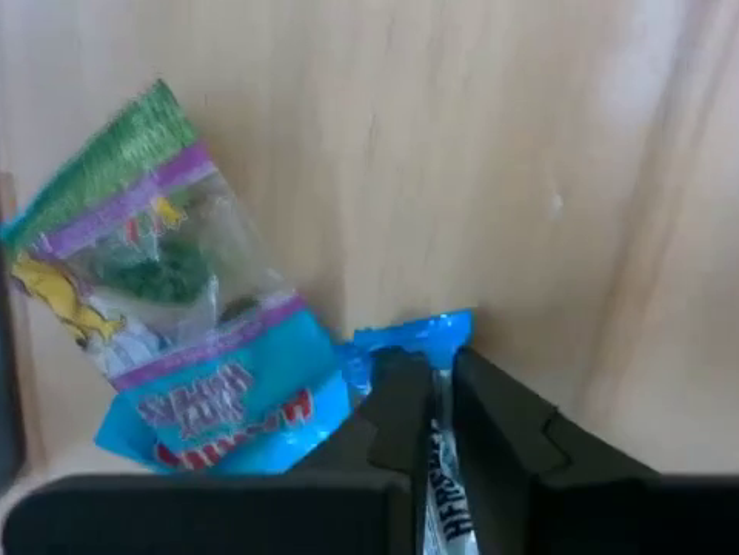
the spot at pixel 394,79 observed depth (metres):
0.097
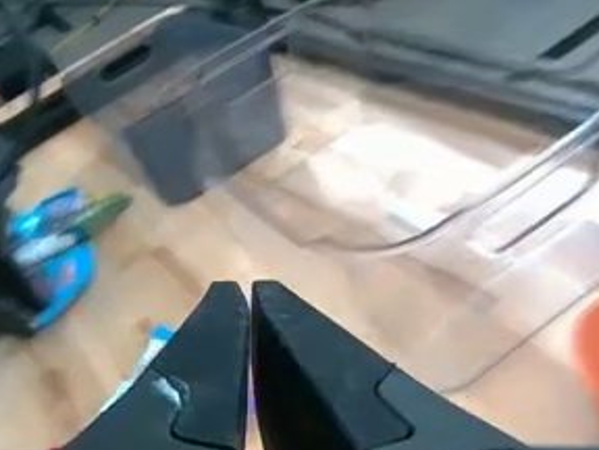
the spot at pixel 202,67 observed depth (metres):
0.458
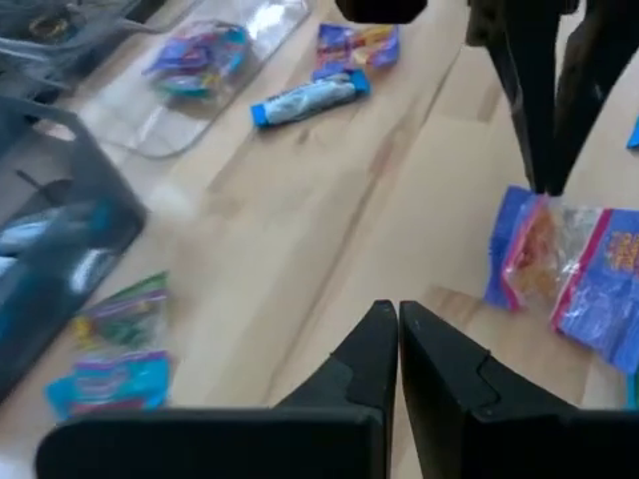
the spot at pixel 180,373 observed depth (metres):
0.246
